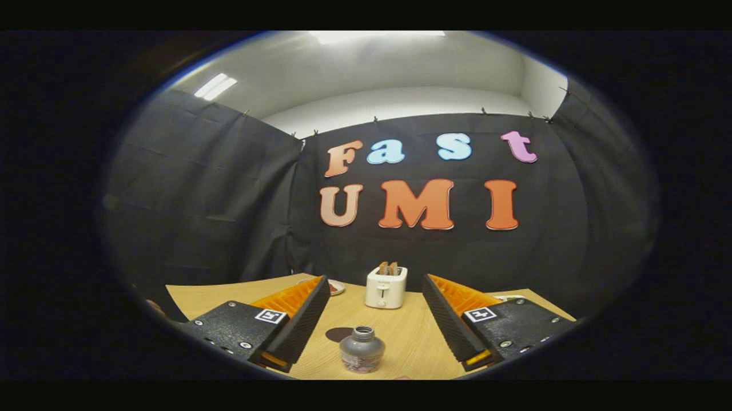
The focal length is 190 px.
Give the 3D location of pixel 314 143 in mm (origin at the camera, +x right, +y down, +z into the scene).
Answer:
(-405, -566, 1200)

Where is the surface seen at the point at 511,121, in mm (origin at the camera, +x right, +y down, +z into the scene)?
(772, -577, 686)

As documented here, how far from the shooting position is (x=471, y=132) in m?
0.78

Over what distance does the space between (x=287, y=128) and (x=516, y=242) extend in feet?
7.65

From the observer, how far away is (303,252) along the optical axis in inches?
42.43

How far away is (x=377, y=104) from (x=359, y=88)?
41.6cm

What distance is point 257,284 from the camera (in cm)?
66.3

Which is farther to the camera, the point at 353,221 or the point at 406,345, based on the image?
the point at 353,221

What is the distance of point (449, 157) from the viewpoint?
82.4 cm

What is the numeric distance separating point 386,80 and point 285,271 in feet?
6.98

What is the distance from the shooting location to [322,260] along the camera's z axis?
3.385 ft

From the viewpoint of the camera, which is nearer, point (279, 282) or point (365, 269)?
point (279, 282)

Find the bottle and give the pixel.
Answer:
(362, 349)

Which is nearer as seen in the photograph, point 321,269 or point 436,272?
point 436,272

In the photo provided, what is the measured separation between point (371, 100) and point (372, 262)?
166.5 cm

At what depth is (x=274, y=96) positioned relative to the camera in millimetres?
1564

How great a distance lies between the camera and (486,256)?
69.4 centimetres

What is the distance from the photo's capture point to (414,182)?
87.4cm
